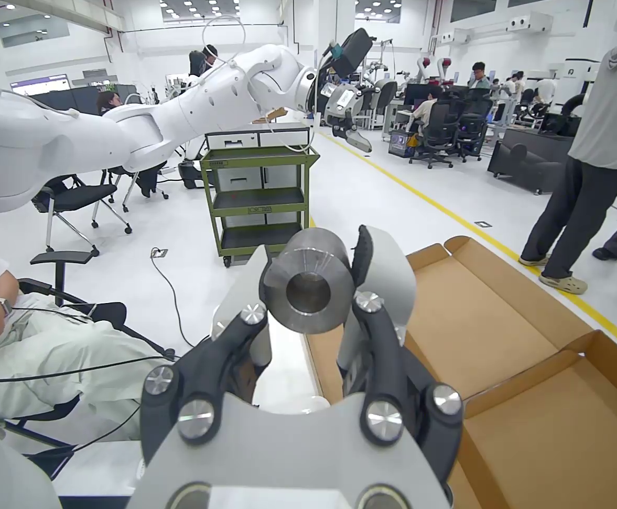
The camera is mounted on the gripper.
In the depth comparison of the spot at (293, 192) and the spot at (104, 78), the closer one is the spot at (293, 192).
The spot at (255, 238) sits 1.87 metres from the camera.
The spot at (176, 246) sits 2.06 metres from the camera.
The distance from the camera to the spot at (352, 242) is 2.08 metres.
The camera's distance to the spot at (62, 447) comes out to 0.61 metres.
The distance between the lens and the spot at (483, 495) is 0.35 metres.
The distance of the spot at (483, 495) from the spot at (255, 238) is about 1.73 metres.
